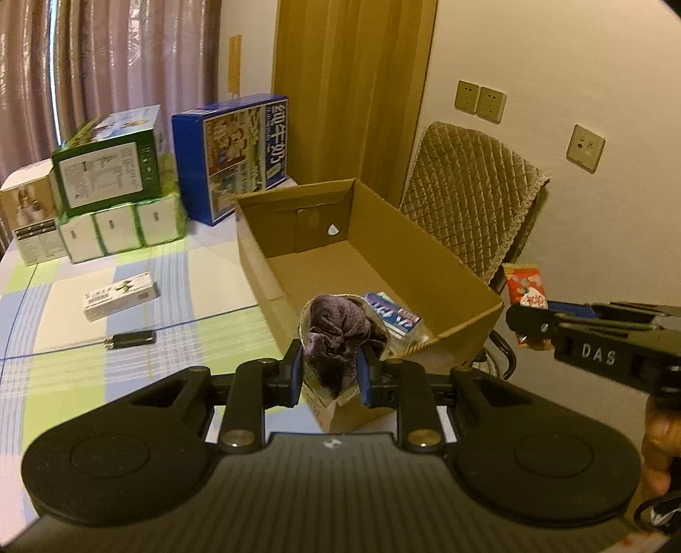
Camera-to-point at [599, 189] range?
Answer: 20.0 inches
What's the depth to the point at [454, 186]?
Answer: 32.4 inches
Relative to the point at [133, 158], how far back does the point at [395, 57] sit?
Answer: 13.2 inches
